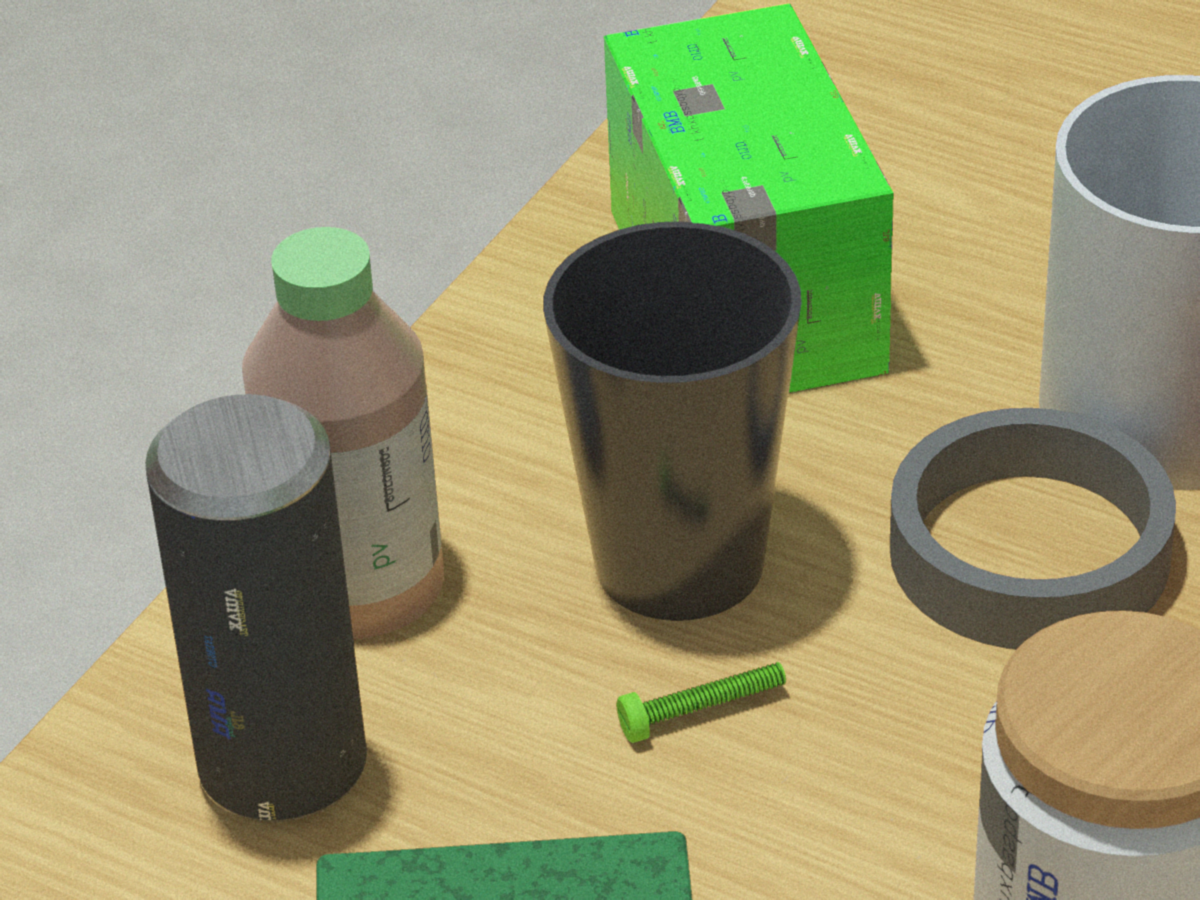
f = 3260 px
The depth of point (1167, 403) is 42.4 inches.
The cup at pixel (675, 436) lies at a distance from the bottle at pixel (363, 417) of about 3.8 inches.
Of point (976, 102) and the cup at pixel (675, 436), the more distant from the viewpoint is point (976, 102).
From the viewpoint of this photo, the bolt at pixel (693, 699) is 40.2 inches away.
